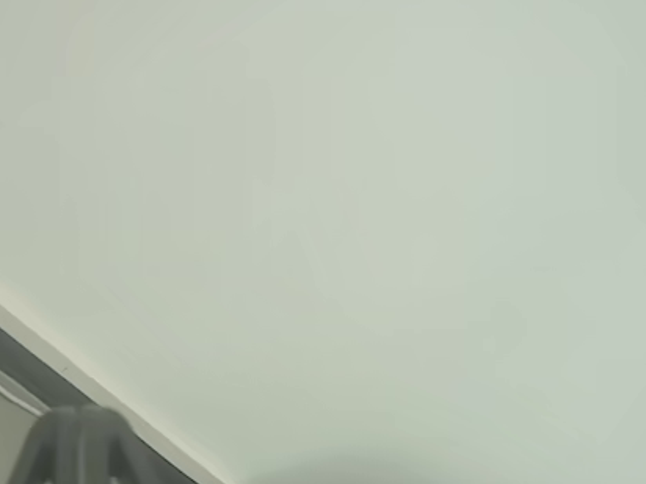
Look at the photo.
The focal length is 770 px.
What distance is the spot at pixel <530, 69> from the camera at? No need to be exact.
Roughly 67 cm from the viewpoint.

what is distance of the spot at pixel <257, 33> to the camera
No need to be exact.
About 64 cm from the camera.

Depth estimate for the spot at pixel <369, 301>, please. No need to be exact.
It's roughly 77 cm from the lens.

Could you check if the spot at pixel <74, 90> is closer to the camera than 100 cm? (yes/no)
Yes

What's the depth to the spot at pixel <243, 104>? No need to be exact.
About 66 cm.

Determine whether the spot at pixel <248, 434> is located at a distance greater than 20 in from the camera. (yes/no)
Yes

